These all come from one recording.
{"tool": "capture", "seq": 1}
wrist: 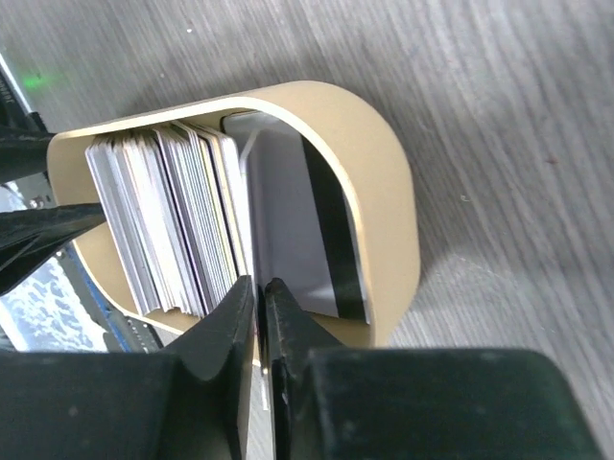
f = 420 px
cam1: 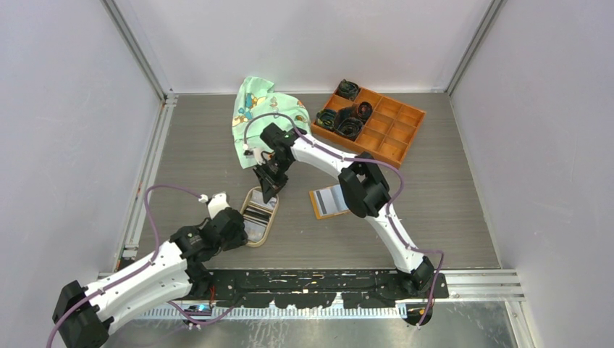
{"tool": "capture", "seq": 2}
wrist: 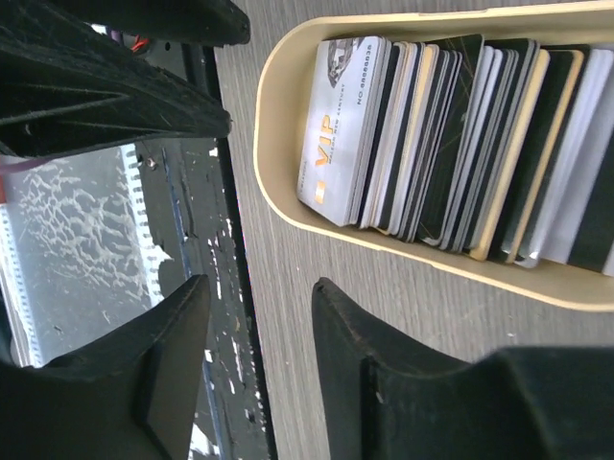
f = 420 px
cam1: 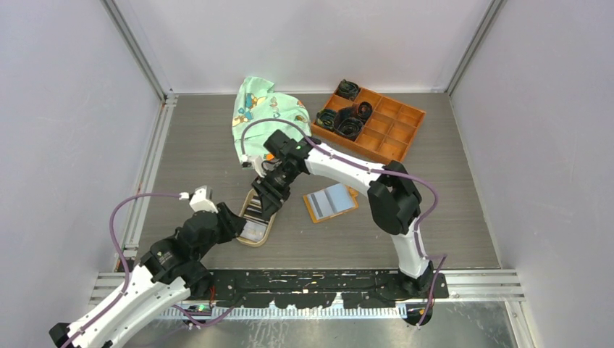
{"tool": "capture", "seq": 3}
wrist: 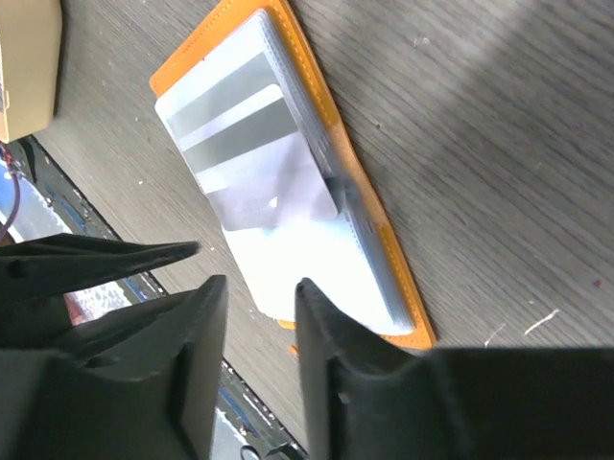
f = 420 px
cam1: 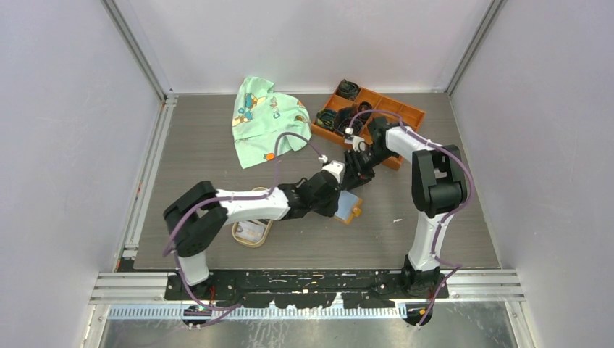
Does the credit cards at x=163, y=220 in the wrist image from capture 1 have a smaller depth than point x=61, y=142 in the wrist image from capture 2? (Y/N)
N
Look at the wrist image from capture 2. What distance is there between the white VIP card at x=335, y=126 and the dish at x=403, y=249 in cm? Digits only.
6.8
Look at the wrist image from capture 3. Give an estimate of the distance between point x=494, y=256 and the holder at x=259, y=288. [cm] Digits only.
12.7
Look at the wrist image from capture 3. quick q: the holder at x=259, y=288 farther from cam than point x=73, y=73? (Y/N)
N
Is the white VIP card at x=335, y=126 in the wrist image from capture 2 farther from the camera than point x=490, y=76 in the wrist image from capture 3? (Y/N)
Y
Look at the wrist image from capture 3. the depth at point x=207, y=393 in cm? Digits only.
9.1
